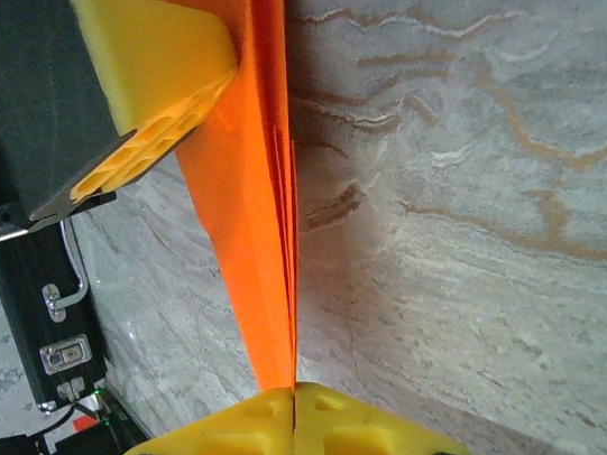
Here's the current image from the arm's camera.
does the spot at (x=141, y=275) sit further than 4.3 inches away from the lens yes
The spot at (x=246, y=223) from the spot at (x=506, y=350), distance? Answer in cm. 8.7
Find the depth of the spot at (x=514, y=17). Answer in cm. 7.0
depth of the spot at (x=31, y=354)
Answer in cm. 38.1
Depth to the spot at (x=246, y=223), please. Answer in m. 0.145
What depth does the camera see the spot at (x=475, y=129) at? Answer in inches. 3.1
